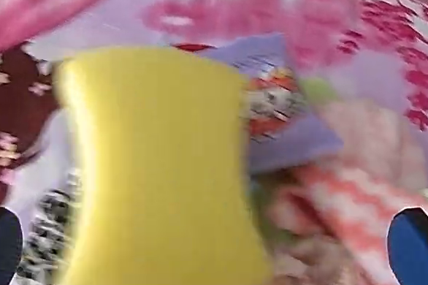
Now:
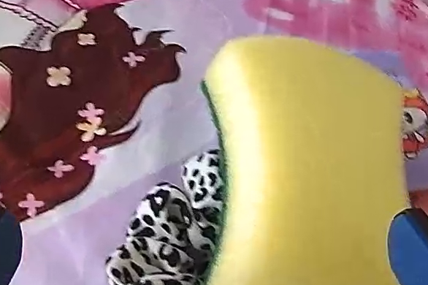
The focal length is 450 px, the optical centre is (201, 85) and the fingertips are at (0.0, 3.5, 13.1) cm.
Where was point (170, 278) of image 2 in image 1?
[51, 267]
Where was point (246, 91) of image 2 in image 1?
[83, 102]
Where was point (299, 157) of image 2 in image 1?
[134, 154]
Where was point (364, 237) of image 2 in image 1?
[204, 219]
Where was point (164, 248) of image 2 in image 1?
[55, 244]
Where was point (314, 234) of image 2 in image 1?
[154, 221]
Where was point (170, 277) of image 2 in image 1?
[51, 266]
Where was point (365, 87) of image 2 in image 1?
[199, 78]
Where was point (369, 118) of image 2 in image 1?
[204, 107]
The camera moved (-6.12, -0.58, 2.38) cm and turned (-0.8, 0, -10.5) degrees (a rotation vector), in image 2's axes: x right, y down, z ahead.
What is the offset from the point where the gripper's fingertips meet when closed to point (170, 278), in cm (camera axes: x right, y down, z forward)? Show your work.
Same point in image 1: (51, 267)
Lens distortion: too large to triangulate
Depth ≈ 13.9 cm
Right of the camera ≈ -1.0 cm
Down from the camera ≈ 6.4 cm
From the fingertips = (right, down, depth) − fingertips = (-1.0, 6.4, 13.9) − (0.0, 3.5, 13.1) = (-1.0, 2.9, 0.8) cm
If I closed now, would that point be between the fingertips? no
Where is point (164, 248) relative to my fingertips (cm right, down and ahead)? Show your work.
Same point in image 1: (55, 244)
Lens distortion: too large to triangulate
Depth ≈ 15.2 cm
Right of the camera ≈ -1.3 cm
Down from the camera ≈ 5.8 cm
From the fingertips = (right, down, depth) − fingertips = (-1.3, 5.8, 15.2) − (0.0, 3.5, 13.1) = (-1.3, 2.3, 2.1) cm
If I closed now, would that point be between the fingertips? no
